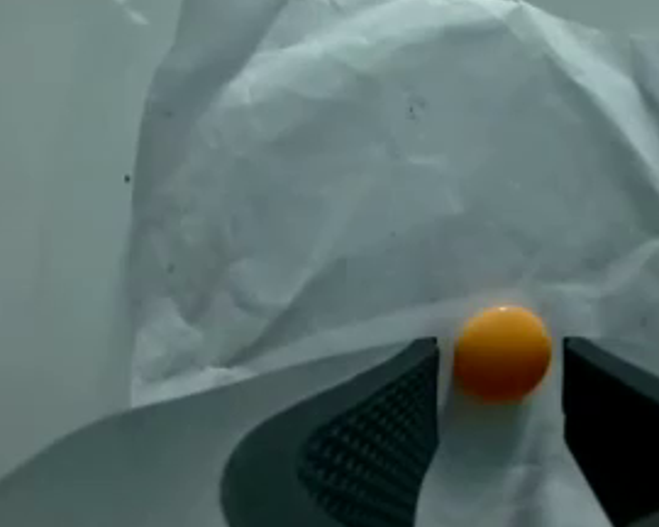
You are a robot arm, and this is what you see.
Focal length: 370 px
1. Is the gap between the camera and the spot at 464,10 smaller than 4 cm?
no
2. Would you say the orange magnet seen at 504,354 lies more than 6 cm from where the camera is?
yes
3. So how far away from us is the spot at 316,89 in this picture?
around 10.7 cm
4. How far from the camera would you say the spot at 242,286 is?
around 11.9 cm
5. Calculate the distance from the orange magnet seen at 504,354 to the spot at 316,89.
around 9.7 cm
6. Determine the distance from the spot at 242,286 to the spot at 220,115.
around 5.1 cm
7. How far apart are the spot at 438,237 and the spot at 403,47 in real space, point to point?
around 6.0 cm
